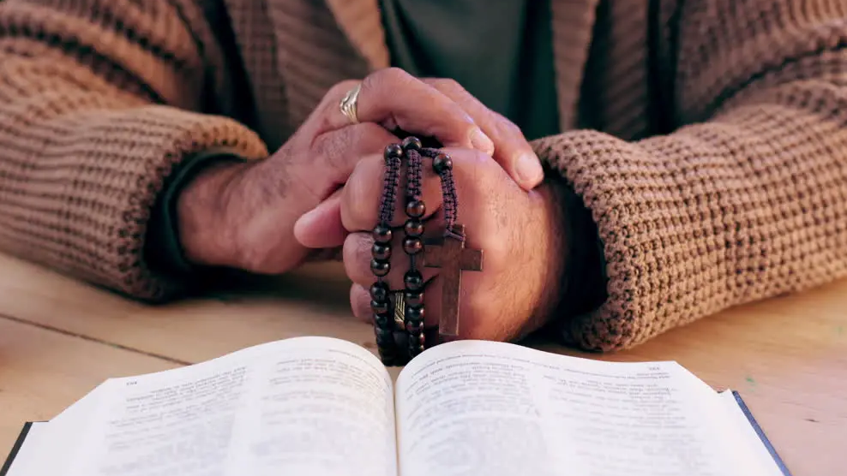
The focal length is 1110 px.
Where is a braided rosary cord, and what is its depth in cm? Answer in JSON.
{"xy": [407, 300], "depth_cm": 52.0}
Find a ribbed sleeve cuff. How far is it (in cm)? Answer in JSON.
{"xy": [617, 234], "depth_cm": 53.5}
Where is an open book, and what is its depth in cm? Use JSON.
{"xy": [399, 469], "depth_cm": 42.2}
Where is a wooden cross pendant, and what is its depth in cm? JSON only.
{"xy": [452, 273], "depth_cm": 51.0}
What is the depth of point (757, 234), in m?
0.59
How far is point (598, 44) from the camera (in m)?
0.79
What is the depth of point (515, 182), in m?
0.55
